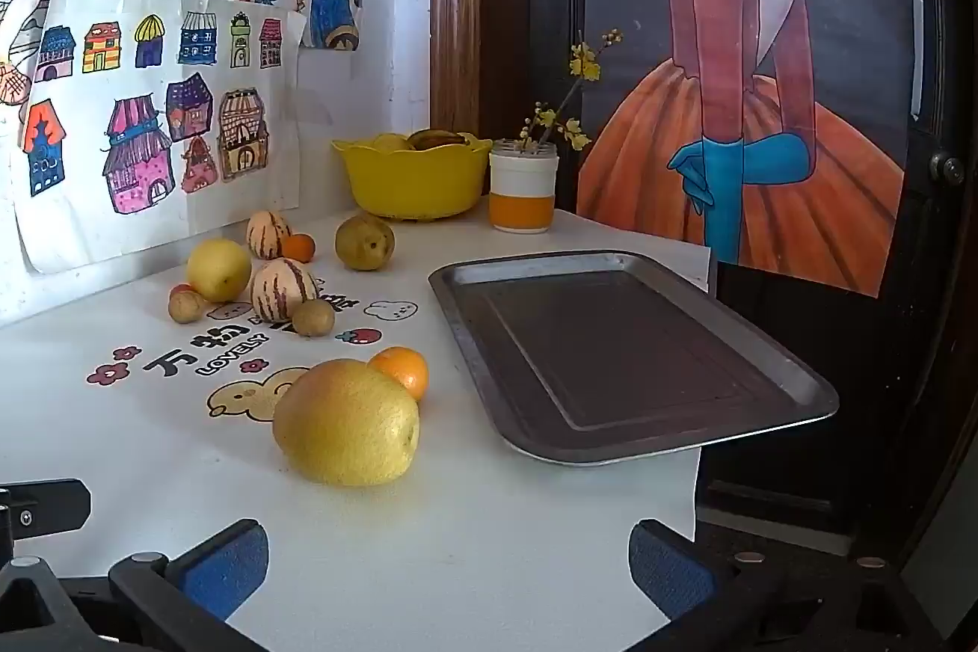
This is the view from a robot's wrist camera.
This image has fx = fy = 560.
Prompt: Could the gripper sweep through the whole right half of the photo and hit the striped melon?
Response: no

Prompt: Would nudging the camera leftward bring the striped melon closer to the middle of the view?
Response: yes

